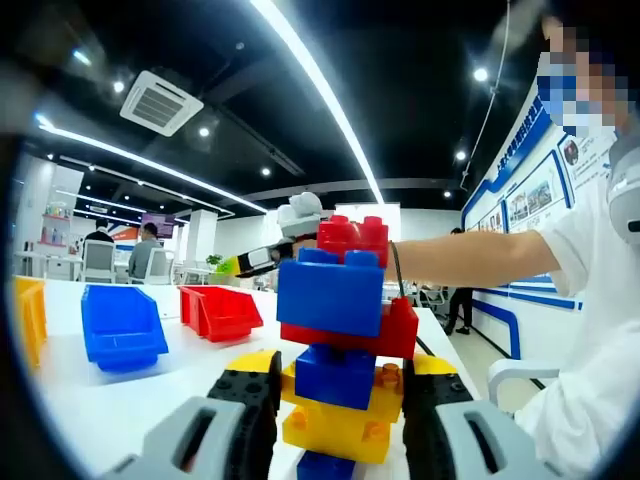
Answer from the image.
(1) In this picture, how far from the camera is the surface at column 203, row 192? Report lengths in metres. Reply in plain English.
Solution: The surface at column 203, row 192 has a depth from the camera of 4.424 m.
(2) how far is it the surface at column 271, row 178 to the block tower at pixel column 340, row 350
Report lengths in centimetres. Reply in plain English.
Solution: Taking depth into account, the surface at column 271, row 178 and the block tower at pixel column 340, row 350 are 462.6 cm apart.
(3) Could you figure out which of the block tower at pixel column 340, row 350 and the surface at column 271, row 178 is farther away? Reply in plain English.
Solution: Of the block tower at pixel column 340, row 350 and the surface at column 271, row 178, the more remote from the camera is the surface at column 271, row 178.
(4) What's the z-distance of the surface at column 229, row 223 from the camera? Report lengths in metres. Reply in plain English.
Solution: The camera sees the surface at column 229, row 223 at a depth of 5.897 m.
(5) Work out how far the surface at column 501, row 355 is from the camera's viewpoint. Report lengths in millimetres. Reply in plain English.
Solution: The surface at column 501, row 355 sits 1706 mm from the camera.
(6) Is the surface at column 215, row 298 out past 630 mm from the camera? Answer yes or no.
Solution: No.
